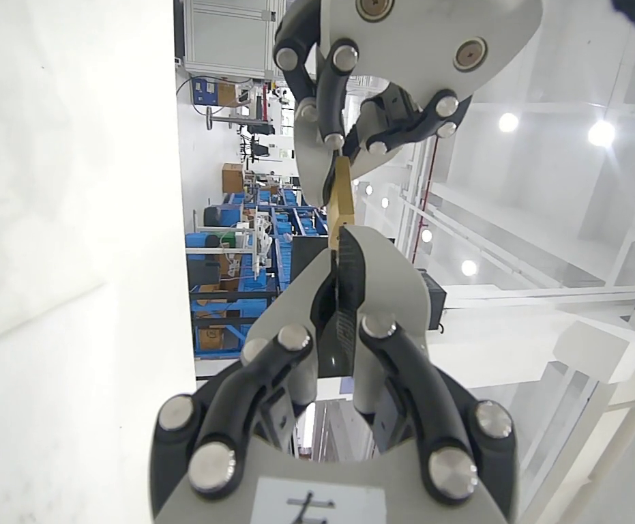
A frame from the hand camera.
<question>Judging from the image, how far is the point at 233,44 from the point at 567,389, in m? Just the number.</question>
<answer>6.407</answer>
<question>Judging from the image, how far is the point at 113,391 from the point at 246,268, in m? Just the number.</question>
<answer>3.333</answer>
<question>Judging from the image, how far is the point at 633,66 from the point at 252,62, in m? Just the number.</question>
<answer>4.522</answer>
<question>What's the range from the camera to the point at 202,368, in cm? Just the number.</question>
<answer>362.4</answer>
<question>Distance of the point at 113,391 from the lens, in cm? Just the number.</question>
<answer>29.2</answer>
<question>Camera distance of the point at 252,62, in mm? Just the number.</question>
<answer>2855</answer>
